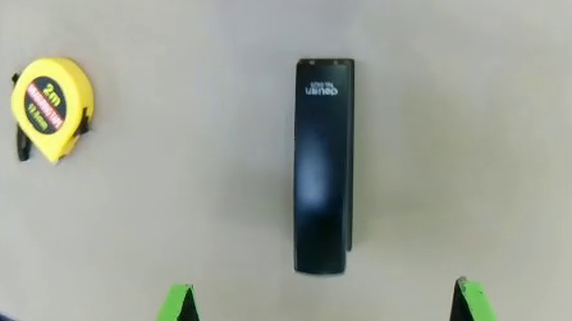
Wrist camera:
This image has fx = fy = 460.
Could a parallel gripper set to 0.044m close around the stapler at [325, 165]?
yes
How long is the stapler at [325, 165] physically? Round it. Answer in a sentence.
In real life, the stapler at [325, 165] is about 0.11m long.
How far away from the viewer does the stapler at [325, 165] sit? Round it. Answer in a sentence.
From where the picture was taken, the stapler at [325, 165] is about 0.24m away.
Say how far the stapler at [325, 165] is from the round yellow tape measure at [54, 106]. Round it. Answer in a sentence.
The round yellow tape measure at [54, 106] lies at a distance from the stapler at [325, 165] of about 0.18m.
